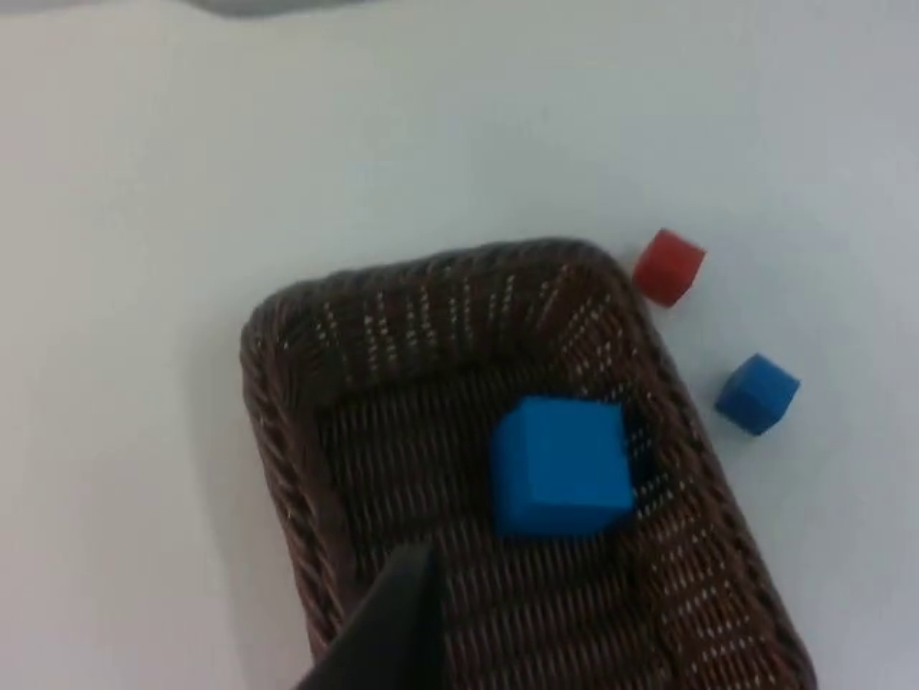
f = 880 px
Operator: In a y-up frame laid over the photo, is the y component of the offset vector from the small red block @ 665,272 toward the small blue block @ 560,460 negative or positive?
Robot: Negative.
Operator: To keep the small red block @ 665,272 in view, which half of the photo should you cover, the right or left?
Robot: Left.
